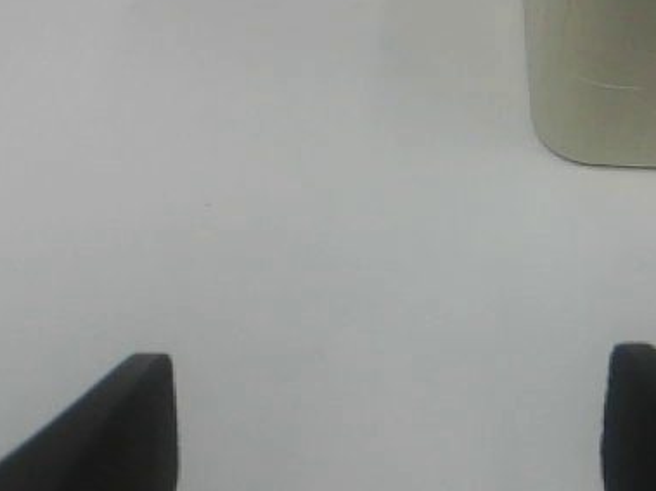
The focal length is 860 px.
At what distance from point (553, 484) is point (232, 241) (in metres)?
0.187

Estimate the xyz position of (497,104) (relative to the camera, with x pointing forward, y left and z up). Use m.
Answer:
(0.481, -0.096, 0.080)

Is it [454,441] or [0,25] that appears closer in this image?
[454,441]

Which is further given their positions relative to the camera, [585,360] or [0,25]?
[0,25]

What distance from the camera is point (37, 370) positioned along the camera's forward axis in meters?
0.399

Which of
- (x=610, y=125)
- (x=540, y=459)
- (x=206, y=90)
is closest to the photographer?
(x=540, y=459)

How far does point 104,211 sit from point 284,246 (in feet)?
0.310

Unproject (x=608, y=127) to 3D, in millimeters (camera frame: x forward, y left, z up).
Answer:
(419, -139, 59)

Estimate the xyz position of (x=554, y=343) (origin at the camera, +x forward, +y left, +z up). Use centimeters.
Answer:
(39.4, -10.4, -4.5)

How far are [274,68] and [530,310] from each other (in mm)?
210

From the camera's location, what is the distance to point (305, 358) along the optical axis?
39.6 cm

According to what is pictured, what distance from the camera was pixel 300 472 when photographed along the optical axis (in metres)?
0.366

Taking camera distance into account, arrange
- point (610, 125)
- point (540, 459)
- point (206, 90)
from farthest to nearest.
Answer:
1. point (206, 90)
2. point (610, 125)
3. point (540, 459)

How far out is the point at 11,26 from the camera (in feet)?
1.740

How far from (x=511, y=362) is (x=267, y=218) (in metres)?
0.141

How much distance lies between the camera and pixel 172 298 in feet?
1.366

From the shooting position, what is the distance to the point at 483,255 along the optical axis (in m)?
0.423

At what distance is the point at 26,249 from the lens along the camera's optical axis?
1.429 feet

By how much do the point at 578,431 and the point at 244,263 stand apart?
0.173 meters

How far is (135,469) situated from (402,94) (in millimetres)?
406

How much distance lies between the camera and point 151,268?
1.399 feet

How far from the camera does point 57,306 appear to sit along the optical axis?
16.40 inches

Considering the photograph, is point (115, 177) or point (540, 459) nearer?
point (540, 459)
